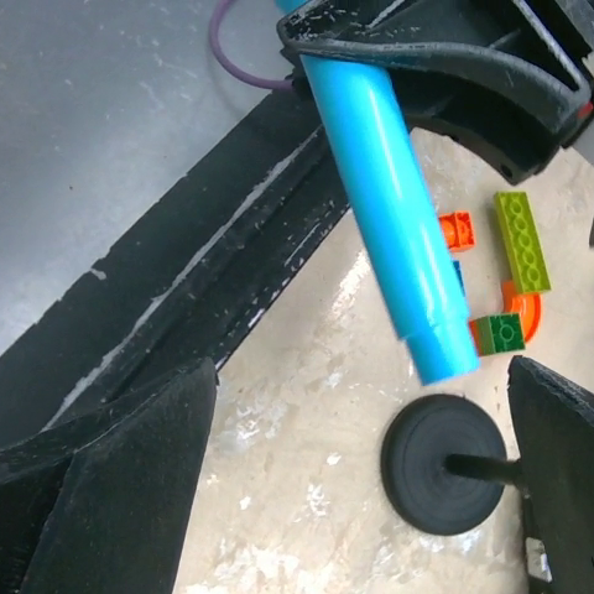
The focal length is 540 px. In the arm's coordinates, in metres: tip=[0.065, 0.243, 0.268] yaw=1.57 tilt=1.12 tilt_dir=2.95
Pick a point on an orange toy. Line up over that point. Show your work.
Orange toy: pixel (520, 302)
Going straight down, the gripper lands at: (227, 430)
Gap right in the picture ≈ 0.247 m
Gap up in the picture ≈ 0.114 m
Picture right, in the arm's axes = (cos(yaw), sin(yaw)) = (cos(1.57), sin(1.57)) = (0.001, 1.000)
Picture up, in the arm's axes = (-sin(yaw), cos(yaw)) = (-1.000, 0.001)
Move = gap right × picture right + gap up × picture up = 0.247 × (0.001, 1.000) + 0.114 × (-1.000, 0.001) = (-0.114, 0.247) m
Target = tip + move = (0.065, 0.243) + (-0.114, 0.247) = (-0.049, 0.490) m
Length of the move = √((-0.114)² + 0.247²) = 0.272 m
Lined up before the move (within 0.02 m)? 0.272 ≥ 0.02, so no
